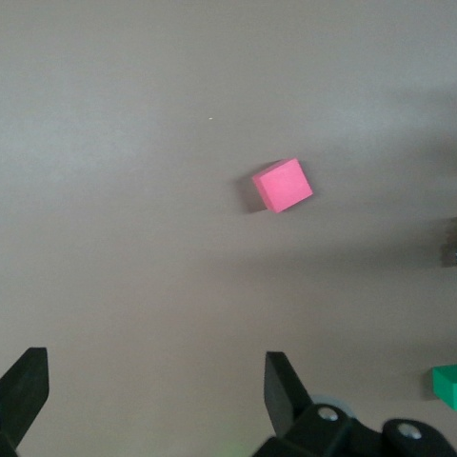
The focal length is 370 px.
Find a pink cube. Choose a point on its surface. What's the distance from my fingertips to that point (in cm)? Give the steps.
Where the fingertips would meet: pixel (156, 372), depth ≈ 16.4 cm
Pink cube: pixel (282, 185), depth ≈ 53.3 cm
Forward = object depth - fingertip depth = 53.3 - 16.4 = 36.9 cm
Right of the fingertips ≈ 15.8 cm
Down from the fingertips ≈ -13.1 cm
Total distance = sqrt(forward^2 + right^2 + down^2) = sqrt(36.9^2 + 15.8^2 + (-13.1)^2) = 42.2 cm
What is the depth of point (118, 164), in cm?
58.5
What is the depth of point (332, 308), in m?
0.622
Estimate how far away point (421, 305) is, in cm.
62.0
